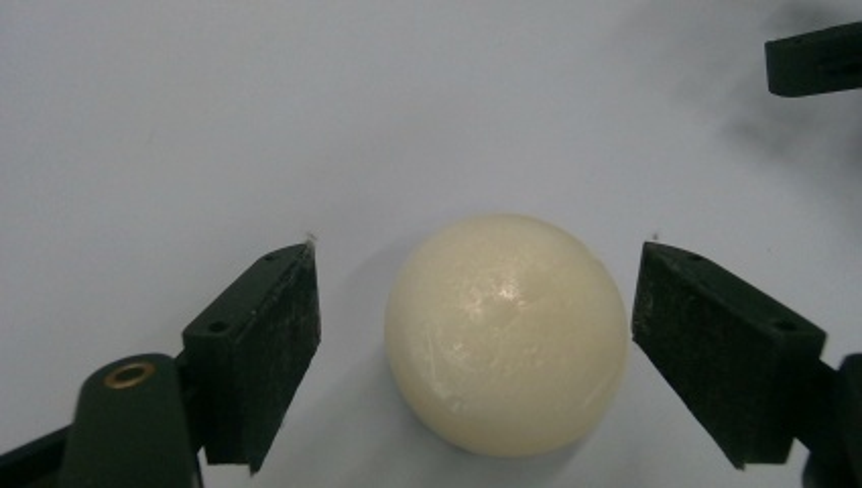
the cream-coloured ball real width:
6 centimeters
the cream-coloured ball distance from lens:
11 centimeters
